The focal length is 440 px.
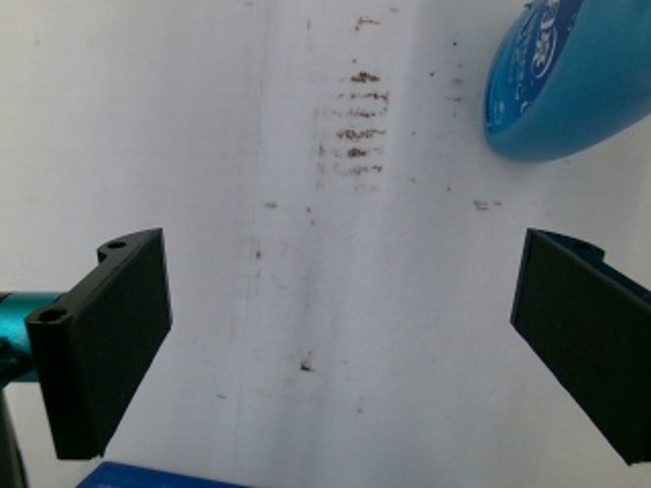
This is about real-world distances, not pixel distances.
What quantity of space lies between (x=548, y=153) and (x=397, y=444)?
0.618 feet

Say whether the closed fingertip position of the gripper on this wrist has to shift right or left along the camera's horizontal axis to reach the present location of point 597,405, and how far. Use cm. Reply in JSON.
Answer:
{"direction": "right", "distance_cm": 4.5}

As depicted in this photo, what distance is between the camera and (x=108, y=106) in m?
0.27

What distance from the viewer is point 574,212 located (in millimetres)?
264

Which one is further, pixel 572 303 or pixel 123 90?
pixel 123 90

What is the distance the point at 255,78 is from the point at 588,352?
24.0cm

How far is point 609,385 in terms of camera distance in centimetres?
7.8

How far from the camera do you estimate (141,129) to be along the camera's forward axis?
10.78 inches

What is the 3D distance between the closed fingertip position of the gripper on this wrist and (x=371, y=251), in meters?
0.16

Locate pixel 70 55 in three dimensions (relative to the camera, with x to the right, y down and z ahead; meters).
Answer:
(-0.164, -0.121, 0.274)

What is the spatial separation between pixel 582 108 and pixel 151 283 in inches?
6.70

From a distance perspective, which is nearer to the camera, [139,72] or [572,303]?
[572,303]

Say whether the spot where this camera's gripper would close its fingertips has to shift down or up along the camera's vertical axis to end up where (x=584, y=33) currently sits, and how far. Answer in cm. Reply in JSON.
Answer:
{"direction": "up", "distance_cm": 8.1}

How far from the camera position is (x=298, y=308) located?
0.899 feet

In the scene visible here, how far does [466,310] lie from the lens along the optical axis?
26.9 centimetres

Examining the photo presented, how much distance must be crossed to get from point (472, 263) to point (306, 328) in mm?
108

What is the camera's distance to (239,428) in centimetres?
27.9

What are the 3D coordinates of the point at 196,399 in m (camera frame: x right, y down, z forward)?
(-0.083, 0.100, 0.280)

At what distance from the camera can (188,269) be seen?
10.88 inches

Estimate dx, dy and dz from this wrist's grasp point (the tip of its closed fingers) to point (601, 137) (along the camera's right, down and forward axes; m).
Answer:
(0.112, -0.053, 0.077)

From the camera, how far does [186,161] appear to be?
0.27 m

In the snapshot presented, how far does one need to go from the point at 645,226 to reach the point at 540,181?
6.5 cm

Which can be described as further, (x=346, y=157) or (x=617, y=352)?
(x=346, y=157)

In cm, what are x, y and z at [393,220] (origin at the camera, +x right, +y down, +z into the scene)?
(4.1, -1.4, 26.9)

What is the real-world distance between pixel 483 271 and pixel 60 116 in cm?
28.3
